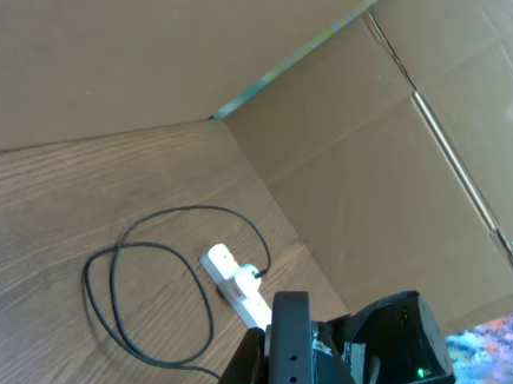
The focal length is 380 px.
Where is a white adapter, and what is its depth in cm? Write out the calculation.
Location: (237, 280)
Edge pixels: (225, 297), (255, 276)
Span in the image = √((255 - 225)² + (297 - 276)²) = 37 px
Actual span ≈ 6.6 cm
Depth = focal length · actual span / span in the image = 380 · 6.6 / 37 = 67.8 cm
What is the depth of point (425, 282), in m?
1.000
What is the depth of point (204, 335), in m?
0.602
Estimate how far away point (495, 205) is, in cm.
89.9
